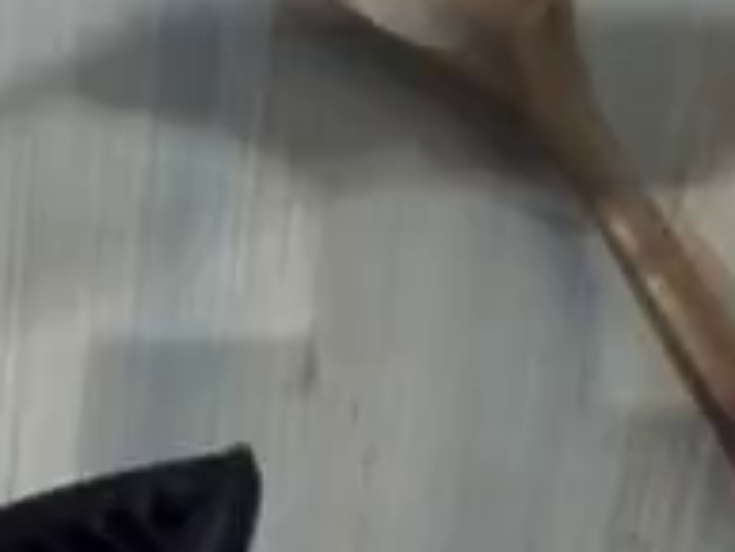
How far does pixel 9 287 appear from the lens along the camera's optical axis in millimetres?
318

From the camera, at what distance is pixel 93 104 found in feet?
1.015

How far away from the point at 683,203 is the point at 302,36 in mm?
90

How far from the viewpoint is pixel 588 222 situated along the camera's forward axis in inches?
12.19

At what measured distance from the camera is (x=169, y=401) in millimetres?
322

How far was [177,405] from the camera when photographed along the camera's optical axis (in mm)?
322

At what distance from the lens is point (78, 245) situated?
31.6 cm

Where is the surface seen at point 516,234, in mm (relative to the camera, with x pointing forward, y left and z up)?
(311, -33, 9)

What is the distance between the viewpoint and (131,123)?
31.0 cm

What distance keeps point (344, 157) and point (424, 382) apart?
0.054 metres

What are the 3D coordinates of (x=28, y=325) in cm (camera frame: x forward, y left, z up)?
(32.0, 7.4, -1.1)

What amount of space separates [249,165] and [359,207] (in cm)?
2.5

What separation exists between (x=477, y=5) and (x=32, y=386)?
0.130 metres

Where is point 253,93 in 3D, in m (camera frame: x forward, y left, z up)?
(0.307, 0.024, 0.039)

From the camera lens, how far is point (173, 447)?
324 millimetres

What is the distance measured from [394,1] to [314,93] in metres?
0.031

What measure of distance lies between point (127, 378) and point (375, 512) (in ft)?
0.208

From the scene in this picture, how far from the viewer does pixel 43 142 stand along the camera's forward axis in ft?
1.022
